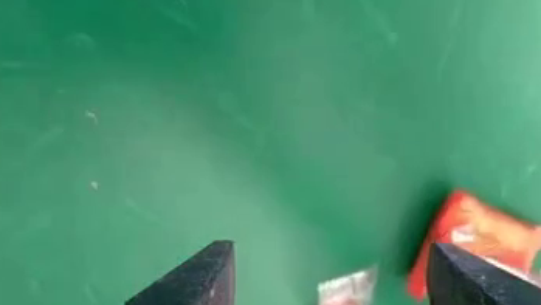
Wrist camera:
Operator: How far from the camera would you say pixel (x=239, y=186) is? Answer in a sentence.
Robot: Pixel (x=239, y=186) has a depth from the camera of 7.5 inches.
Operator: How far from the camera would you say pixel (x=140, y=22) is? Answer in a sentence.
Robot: Pixel (x=140, y=22) has a depth from the camera of 6.2 inches.
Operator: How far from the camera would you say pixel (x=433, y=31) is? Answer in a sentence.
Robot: Pixel (x=433, y=31) has a depth from the camera of 7.5 inches.
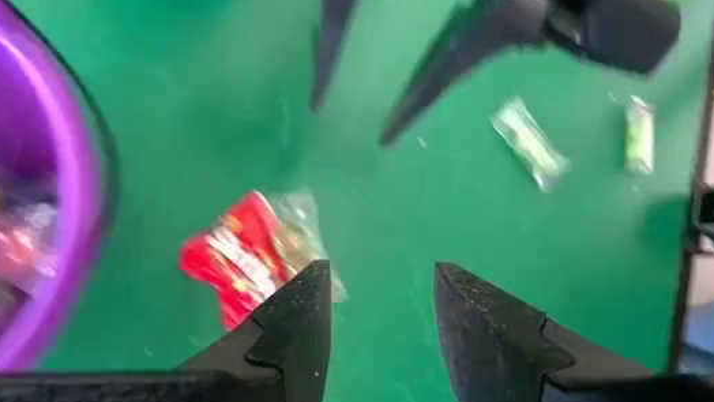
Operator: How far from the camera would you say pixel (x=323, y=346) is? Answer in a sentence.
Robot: Pixel (x=323, y=346) has a depth from the camera of 3.5 inches.
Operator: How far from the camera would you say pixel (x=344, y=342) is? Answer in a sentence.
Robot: Pixel (x=344, y=342) has a depth from the camera of 11.8 inches.
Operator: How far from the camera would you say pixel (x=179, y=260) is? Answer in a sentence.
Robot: Pixel (x=179, y=260) has a depth from the camera of 10.6 inches.
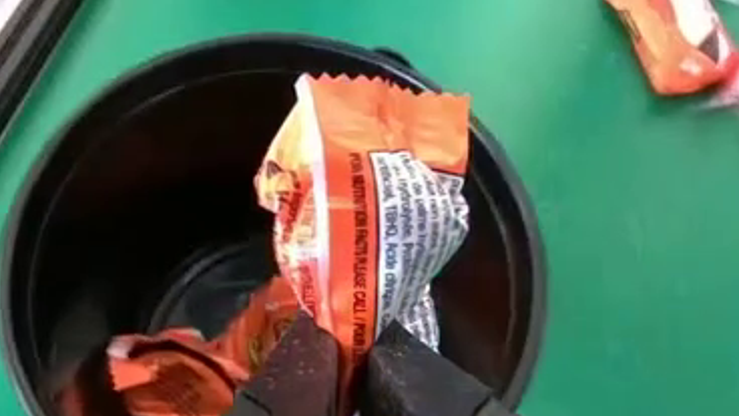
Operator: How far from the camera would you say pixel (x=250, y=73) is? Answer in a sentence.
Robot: Pixel (x=250, y=73) has a depth from the camera of 8.3 inches.
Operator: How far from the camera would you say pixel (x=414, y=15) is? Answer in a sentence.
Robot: Pixel (x=414, y=15) has a depth from the camera of 14.7 inches.
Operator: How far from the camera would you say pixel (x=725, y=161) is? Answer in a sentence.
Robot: Pixel (x=725, y=161) has a depth from the camera of 13.8 inches.
